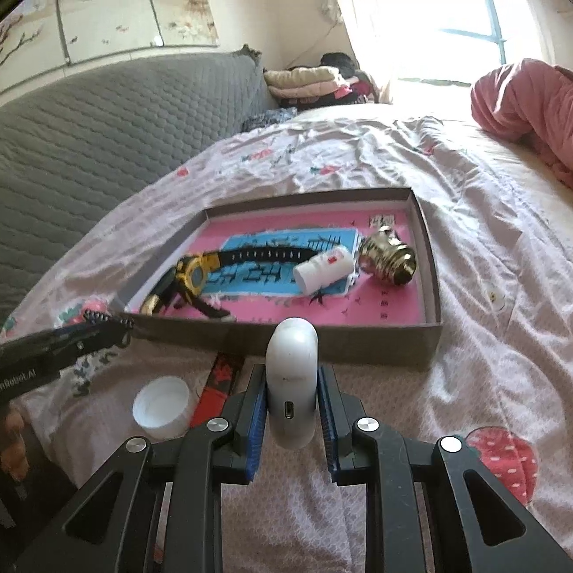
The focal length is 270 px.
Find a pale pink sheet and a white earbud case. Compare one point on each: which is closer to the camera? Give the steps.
Pale pink sheet: at (499, 229), depth: about 24.2 cm
White earbud case: at (292, 379), depth: about 9.7 cm
Compare the depths: 9.7 < 24.2
Closer to the camera: white earbud case
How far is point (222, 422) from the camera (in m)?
0.077
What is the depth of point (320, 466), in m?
0.135
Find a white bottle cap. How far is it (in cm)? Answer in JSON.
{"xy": [162, 408], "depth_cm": 17.1}
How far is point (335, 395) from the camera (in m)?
0.093
